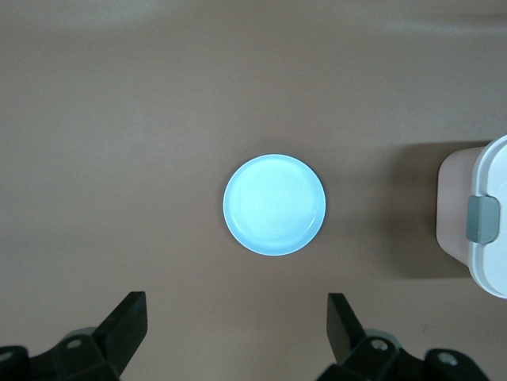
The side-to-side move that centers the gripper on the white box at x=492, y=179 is 32.9 centimeters to the right.
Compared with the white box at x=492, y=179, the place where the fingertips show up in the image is lower.
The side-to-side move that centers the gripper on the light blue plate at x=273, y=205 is 4.2 centimeters to the right.
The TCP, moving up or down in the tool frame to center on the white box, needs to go 5.9 centimeters up.
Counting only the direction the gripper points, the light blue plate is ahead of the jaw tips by 40.8 centimeters.
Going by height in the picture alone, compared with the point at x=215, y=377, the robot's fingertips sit higher.
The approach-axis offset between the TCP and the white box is 25.3 centimeters.
